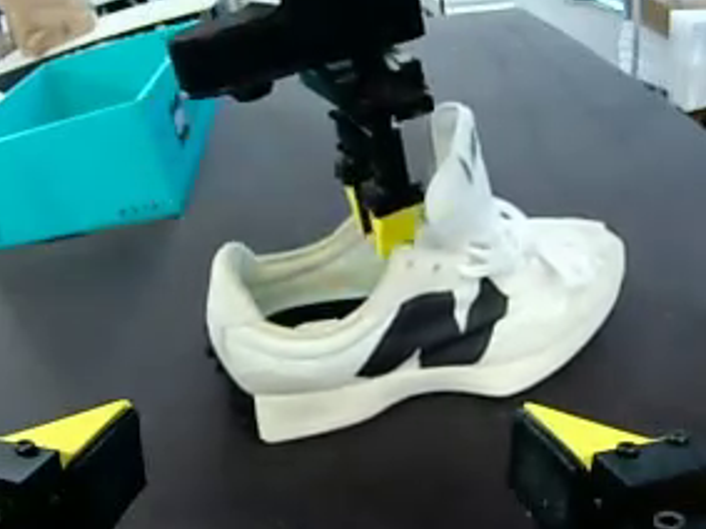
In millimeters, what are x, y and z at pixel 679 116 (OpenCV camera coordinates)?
(434, -183, 579)

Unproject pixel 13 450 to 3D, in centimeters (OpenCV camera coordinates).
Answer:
(-5.6, 3.3, 7.1)

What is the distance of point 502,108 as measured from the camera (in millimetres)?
651

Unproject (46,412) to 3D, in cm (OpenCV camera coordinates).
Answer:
(-24.1, 12.4, 35.8)

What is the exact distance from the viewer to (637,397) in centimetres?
30.5

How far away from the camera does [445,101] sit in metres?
0.692

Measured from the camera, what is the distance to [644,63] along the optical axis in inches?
76.05

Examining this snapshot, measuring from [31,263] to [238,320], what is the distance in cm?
38.5

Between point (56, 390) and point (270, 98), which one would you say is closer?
point (56, 390)

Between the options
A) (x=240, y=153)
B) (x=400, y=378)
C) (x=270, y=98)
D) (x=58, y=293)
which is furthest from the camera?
(x=270, y=98)

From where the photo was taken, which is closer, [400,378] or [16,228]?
[400,378]

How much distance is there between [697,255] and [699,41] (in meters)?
1.828

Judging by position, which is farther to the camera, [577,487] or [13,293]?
[13,293]

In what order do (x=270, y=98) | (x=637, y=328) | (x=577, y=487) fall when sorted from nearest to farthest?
(x=577, y=487), (x=637, y=328), (x=270, y=98)

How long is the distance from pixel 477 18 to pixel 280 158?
2.082 feet

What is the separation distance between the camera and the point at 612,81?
2.241 feet

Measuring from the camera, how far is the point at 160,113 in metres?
0.533

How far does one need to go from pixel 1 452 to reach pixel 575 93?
74.9 centimetres

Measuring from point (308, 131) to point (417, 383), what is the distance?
450 millimetres

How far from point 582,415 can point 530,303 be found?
3.46 inches

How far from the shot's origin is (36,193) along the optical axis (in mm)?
517

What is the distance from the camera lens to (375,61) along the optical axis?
0.219m

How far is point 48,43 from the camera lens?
185.4cm
